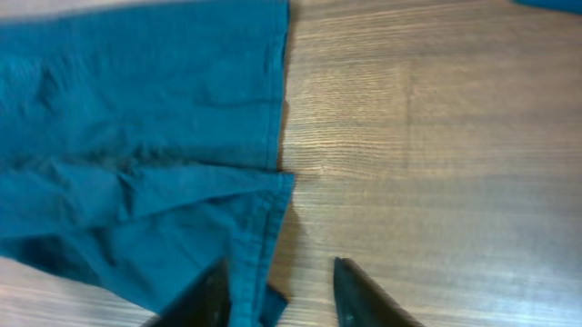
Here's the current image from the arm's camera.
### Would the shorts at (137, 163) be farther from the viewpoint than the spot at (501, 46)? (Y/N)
Y

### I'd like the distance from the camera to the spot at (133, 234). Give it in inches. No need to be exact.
I'd say 12 in.

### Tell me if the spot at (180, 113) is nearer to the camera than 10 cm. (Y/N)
N

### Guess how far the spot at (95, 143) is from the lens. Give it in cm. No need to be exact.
33 cm.

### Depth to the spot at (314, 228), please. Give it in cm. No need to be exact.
About 28 cm.

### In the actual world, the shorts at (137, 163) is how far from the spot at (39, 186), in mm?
Looks like 105 mm.

